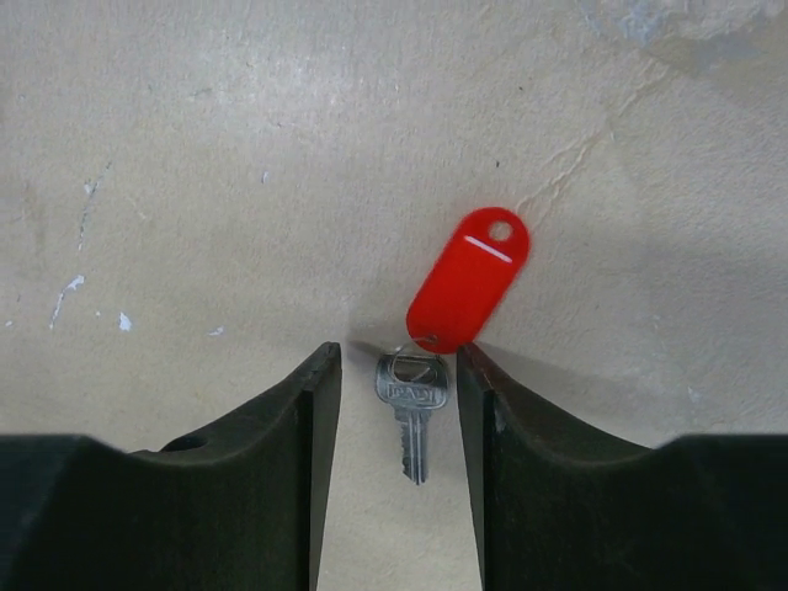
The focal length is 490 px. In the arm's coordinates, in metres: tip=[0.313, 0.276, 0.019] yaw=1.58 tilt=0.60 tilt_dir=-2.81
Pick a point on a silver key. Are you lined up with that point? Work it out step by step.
Silver key: pixel (411, 382)
Where the gripper would land if lowered vertically: (403, 344)
Error right in the image ≈ 0.003 m
Error up in the image ≈ -0.013 m
Image right, in the arm's axes = (cos(yaw), sin(yaw)) = (cos(1.58), sin(1.58)) = (-0.009, 1.000)
Image up, in the arm's axes = (-sin(yaw), cos(yaw)) = (-1.000, -0.009)
Move = error right × image right + error up × image up = 0.003 × (-0.009, 1.000) + (-0.013) × (-1.000, -0.009) = (0.013, 0.003) m
Goal = tip + move = (0.313, 0.276) + (0.013, 0.003) = (0.326, 0.279) m
Length of the move = √(0.013² + 0.003²) = 0.013 m
Lined up (within 0.02 m)? 0.013 < 0.02, so yes
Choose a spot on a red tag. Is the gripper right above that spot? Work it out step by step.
Red tag: pixel (485, 253)
Where the gripper would land if lowered vertically: (403, 344)
Error right in the image ≈ 0.024 m
Error up in the image ≈ 0.032 m
Image right, in the arm's axes = (cos(yaw), sin(yaw)) = (cos(1.58), sin(1.58)) = (-0.009, 1.000)
Image up, in the arm's axes = (-sin(yaw), cos(yaw)) = (-1.000, -0.009)
Move = error right × image right + error up × image up = 0.024 × (-0.009, 1.000) + 0.032 × (-1.000, -0.009) = (-0.032, 0.024) m
Goal = tip + move = (0.313, 0.276) + (-0.032, 0.024) = (0.281, 0.300) m
Length of the move = √((-0.032)² + 0.024²) = 0.040 m
Lined up (within 0.02 m)? 0.040 ≥ 0.02, so no
